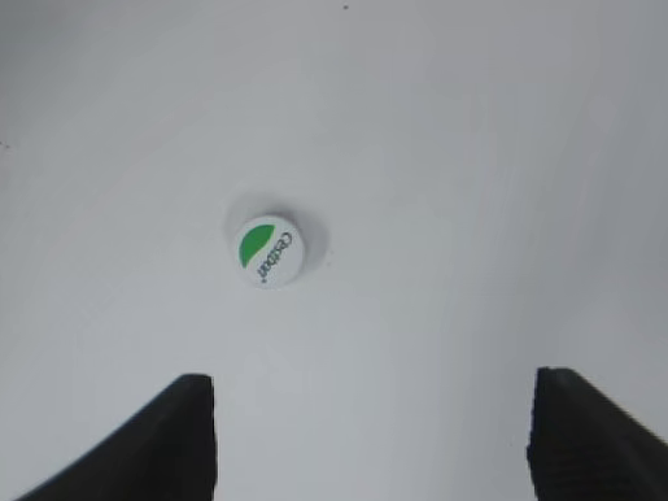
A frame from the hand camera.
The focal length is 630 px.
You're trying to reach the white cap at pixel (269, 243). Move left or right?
left
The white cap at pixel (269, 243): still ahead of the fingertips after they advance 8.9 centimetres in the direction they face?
yes
